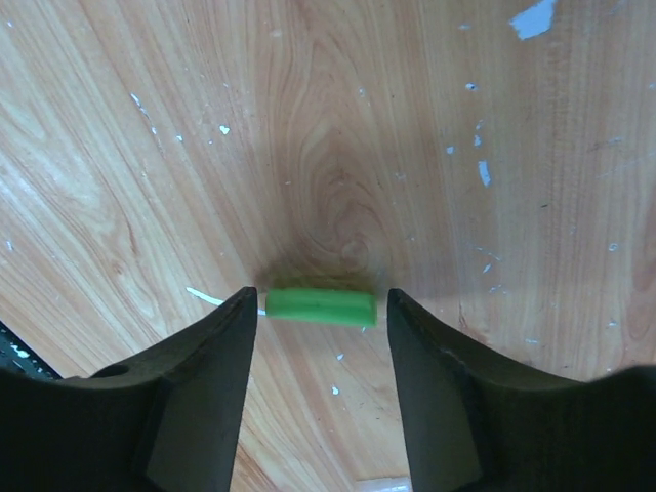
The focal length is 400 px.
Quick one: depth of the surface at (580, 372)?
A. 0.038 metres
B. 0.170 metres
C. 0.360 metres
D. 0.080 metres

B

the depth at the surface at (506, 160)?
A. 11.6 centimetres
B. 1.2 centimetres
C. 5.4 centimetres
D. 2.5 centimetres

A

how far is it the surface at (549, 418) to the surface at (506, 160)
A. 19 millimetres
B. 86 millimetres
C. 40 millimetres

B

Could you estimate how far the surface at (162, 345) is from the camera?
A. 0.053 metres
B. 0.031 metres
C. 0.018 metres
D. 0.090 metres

D

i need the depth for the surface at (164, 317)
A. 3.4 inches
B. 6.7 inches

B

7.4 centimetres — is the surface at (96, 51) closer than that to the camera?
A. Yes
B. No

B

